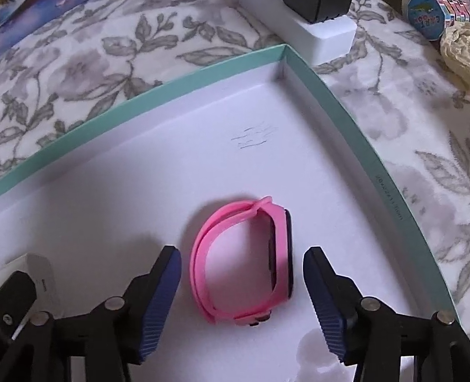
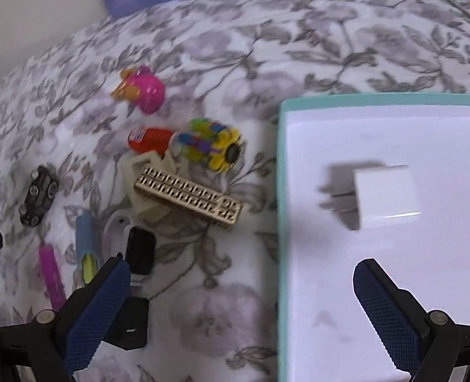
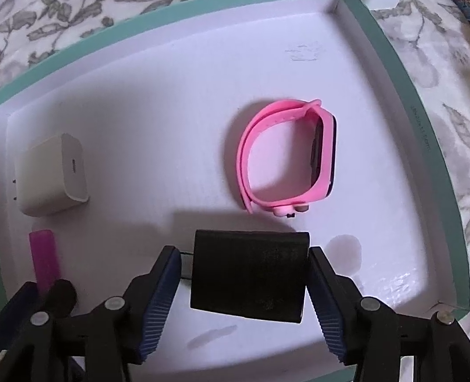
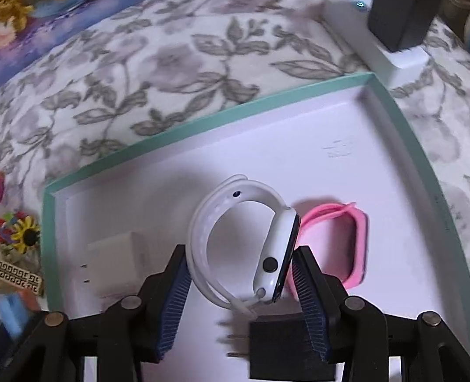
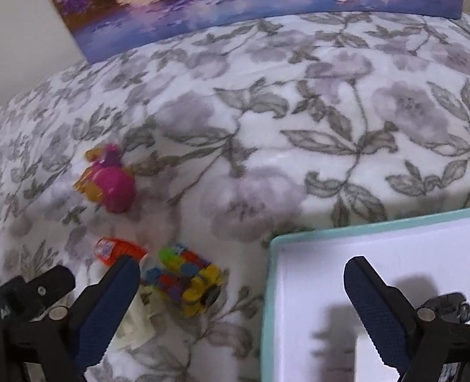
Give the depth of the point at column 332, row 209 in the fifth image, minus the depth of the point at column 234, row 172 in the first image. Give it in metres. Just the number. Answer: 0.024
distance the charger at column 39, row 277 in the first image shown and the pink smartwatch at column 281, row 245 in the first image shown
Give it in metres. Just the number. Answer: 0.141
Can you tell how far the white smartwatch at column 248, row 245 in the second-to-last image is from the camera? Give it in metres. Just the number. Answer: 0.178
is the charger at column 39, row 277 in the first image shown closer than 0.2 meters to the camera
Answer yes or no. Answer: Yes.
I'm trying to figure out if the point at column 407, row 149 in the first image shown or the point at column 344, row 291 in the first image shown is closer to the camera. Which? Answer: point at column 344, row 291 in the first image shown
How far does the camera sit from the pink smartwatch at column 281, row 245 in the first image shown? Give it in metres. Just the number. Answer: 0.120
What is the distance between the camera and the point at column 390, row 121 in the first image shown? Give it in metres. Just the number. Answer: 0.164
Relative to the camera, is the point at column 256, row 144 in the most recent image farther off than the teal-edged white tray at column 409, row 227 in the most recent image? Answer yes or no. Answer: Yes.
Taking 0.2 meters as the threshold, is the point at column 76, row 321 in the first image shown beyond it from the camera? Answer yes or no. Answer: No.
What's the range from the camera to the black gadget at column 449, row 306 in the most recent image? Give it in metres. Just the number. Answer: 0.107
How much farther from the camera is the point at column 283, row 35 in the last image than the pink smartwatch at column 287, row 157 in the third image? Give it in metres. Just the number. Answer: 0.123
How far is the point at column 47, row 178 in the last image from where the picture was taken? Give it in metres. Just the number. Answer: 0.284
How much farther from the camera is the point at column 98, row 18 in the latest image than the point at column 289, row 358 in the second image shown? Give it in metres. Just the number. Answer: 0.145
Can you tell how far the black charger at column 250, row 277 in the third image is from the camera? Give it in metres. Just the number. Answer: 0.109
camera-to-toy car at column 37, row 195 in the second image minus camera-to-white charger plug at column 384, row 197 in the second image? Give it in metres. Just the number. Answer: 0.090
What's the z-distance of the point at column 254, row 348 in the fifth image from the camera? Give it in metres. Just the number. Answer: 0.157
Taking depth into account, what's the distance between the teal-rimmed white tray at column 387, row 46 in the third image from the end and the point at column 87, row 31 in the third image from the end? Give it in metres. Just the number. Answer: 0.224
